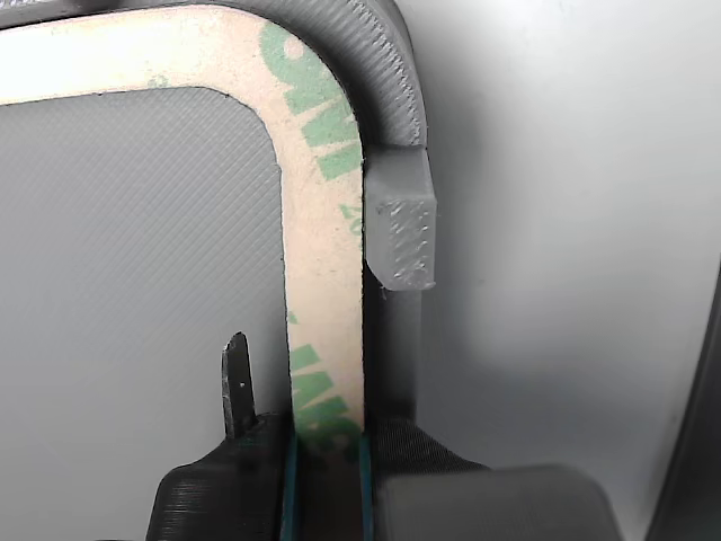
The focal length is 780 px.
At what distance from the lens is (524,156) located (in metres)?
0.16

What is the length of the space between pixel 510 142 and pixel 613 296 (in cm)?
4.6

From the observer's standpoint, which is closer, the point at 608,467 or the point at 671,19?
the point at 671,19

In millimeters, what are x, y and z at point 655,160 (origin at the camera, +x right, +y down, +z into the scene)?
(62, -28, 159)

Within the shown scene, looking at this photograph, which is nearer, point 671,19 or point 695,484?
point 671,19

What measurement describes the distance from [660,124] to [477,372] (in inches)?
2.89

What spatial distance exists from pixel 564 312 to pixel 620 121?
47 mm

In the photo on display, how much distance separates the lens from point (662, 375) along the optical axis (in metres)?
0.19

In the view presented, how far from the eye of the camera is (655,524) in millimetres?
212

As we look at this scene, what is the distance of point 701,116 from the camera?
0.15 m

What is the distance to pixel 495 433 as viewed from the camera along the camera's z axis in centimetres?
19.3

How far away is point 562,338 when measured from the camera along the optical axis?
0.18 metres

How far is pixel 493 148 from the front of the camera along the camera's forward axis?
15.8 cm

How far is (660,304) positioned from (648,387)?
2.4cm

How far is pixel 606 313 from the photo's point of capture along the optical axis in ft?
0.58

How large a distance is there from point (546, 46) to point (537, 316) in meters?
0.06

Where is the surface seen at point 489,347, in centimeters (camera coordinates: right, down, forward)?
(2.7, 1.4, 18.1)

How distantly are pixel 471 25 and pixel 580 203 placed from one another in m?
0.05

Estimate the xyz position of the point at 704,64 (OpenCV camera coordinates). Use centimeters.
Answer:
(7.3, -4.9, 14.8)

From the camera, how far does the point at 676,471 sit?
0.658 feet
